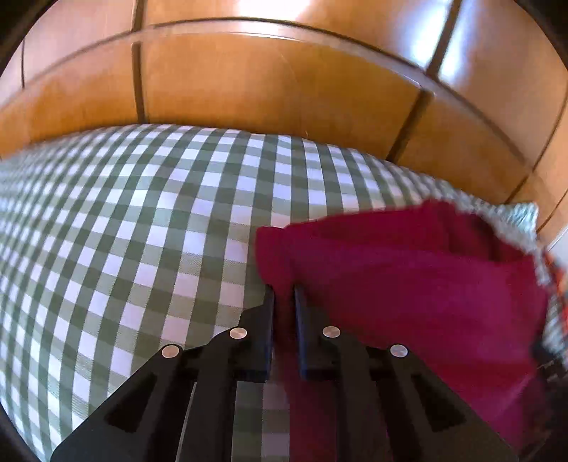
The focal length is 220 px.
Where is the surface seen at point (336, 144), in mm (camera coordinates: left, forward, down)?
(-73, 270, -123)

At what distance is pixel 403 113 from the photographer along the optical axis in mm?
221

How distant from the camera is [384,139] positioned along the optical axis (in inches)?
10.05

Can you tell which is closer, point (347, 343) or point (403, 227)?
point (347, 343)

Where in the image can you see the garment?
[408, 281]

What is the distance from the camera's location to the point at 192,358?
0.212 feet

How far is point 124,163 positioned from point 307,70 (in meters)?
0.22

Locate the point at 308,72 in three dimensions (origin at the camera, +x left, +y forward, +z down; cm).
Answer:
(-3.0, 19.7, -18.6)

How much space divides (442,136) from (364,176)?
0.17 metres

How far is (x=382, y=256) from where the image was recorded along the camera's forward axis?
0.496ft

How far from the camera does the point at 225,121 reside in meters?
0.25

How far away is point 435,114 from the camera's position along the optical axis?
211 mm

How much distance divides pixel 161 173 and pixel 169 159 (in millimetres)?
21

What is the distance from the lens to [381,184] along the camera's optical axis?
0.22 metres

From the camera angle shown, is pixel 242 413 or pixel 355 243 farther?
pixel 355 243

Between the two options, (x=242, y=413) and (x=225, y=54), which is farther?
(x=225, y=54)

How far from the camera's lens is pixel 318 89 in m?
0.21

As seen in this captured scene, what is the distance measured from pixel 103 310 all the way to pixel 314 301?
0.14 metres
